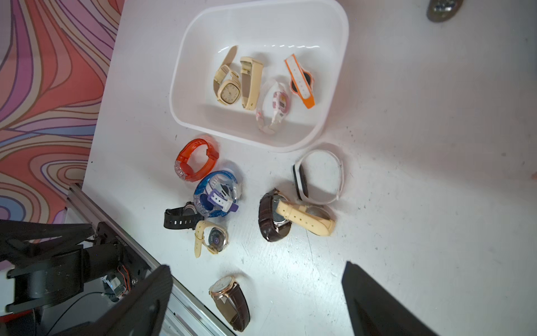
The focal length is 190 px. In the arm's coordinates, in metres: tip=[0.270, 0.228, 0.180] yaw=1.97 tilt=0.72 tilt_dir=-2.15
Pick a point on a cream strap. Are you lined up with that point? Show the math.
Cream strap: pixel (290, 218)
Going straight down, the gripper lands at: (311, 229)
Error right in the image ≈ -0.023 m
Error up in the image ≈ 0.011 m
Image right, in the arm's axes = (cos(yaw), sin(yaw)) = (cos(1.97), sin(1.97)) = (-0.389, 0.921)
Image up, in the arm's axes = (-sin(yaw), cos(yaw)) = (-0.921, -0.389)
Move = error right × image right + error up × image up = -0.023 × (-0.389, 0.921) + 0.011 × (-0.921, -0.389) = (-0.001, -0.025) m
New position = tip + move = (0.270, 0.228) + (-0.001, -0.025) = (0.269, 0.203) m
Length of the move = √((-0.001)² + (-0.025)²) = 0.025 m
Lined up (within 0.02 m)? 0.025 ≥ 0.02, so no
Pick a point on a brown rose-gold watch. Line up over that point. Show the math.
Brown rose-gold watch: pixel (230, 302)
Going straight down, the gripper lands at: (311, 229)
Error right in the image ≈ -0.121 m
Error up in the image ≈ -0.110 m
Image right, in the arm's axes = (cos(yaw), sin(yaw)) = (cos(1.97), sin(1.97)) = (-0.389, 0.921)
Image up, in the arm's axes = (-sin(yaw), cos(yaw)) = (-0.921, -0.389)
Move = error right × image right + error up × image up = -0.121 × (-0.389, 0.921) + (-0.110) × (-0.921, -0.389) = (0.148, -0.069) m
New position = tip + move = (0.270, 0.228) + (0.148, -0.069) = (0.418, 0.159) m
Length of the move = √(0.148² + (-0.069)²) = 0.163 m
Already lined up (within 0.02 m)? 0.163 ≥ 0.02, so no
